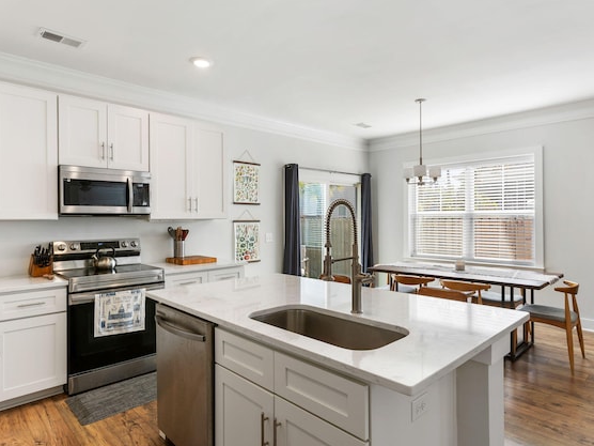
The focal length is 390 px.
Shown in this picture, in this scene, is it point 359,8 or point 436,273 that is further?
point 436,273

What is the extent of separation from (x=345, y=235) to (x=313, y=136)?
5.25ft

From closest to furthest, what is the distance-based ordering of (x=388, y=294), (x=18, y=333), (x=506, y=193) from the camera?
1. (x=388, y=294)
2. (x=18, y=333)
3. (x=506, y=193)

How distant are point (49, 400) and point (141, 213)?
5.20ft

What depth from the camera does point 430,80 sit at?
3659mm

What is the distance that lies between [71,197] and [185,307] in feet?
5.86

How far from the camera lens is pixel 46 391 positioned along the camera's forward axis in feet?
9.57

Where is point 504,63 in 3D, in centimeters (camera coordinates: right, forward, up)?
(177, 325, 136)

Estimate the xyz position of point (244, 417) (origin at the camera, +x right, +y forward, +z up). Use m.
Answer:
(-0.23, 1.71, -0.86)

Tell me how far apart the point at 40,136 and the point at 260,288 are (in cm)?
214

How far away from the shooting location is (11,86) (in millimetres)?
2896

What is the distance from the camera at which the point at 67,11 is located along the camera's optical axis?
2445 mm

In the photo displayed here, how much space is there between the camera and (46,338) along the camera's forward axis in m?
2.85

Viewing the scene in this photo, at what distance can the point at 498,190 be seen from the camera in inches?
200

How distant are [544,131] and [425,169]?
1.82m

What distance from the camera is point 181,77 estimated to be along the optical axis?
11.8 feet

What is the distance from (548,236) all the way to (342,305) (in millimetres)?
3916

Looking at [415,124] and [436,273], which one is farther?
[415,124]

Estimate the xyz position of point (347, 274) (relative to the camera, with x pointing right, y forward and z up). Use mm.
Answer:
(795, 6023, -800)

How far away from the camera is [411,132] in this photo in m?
5.81

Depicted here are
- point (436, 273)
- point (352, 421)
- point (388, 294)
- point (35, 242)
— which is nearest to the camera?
point (352, 421)

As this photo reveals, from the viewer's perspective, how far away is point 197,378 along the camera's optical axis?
1.96 metres

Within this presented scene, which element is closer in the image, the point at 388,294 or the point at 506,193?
the point at 388,294
